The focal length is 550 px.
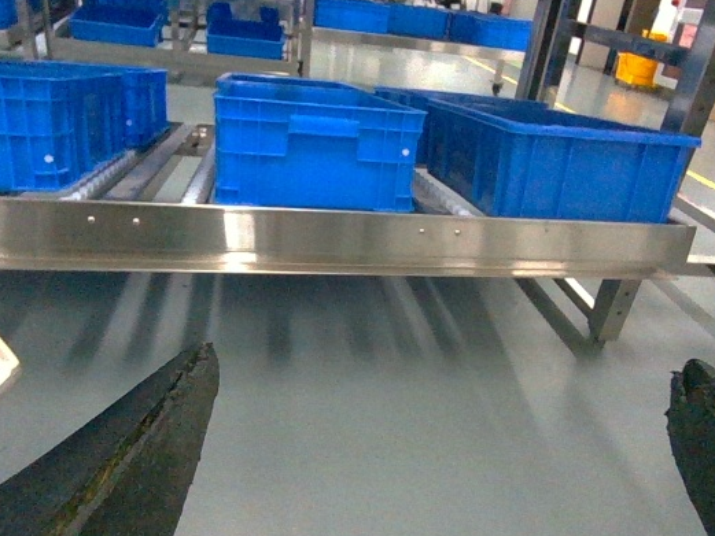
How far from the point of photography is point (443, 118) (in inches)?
44.63

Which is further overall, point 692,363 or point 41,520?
point 692,363

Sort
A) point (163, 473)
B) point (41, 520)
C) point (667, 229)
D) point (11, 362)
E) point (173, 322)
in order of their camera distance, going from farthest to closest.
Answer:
point (173, 322), point (667, 229), point (11, 362), point (163, 473), point (41, 520)

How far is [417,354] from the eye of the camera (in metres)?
1.212

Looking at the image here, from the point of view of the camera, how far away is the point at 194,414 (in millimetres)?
93

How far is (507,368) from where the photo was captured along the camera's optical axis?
1229 millimetres

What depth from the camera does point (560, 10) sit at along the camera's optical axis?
1435 millimetres

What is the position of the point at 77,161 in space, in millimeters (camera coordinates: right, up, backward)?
(-451, 173, -895)

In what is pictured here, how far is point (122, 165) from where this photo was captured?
1104 mm

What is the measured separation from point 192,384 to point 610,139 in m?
0.918

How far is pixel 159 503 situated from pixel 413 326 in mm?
1240

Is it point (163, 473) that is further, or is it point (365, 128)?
point (365, 128)

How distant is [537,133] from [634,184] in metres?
0.233

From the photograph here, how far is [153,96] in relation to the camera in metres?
1.359

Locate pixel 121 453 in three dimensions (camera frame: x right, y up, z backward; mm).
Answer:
(-31, -24, -73)

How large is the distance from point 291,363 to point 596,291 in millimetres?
897

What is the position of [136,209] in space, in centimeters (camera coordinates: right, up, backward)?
(-29.7, 8.0, -74.6)

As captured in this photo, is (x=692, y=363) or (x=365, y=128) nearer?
(x=692, y=363)

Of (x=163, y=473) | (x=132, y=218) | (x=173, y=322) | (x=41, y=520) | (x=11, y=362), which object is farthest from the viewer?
(x=173, y=322)

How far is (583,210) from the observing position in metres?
0.932

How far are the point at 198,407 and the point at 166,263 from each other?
75.1cm

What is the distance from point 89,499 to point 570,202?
95.0 centimetres

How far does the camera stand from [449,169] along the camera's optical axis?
1.131m
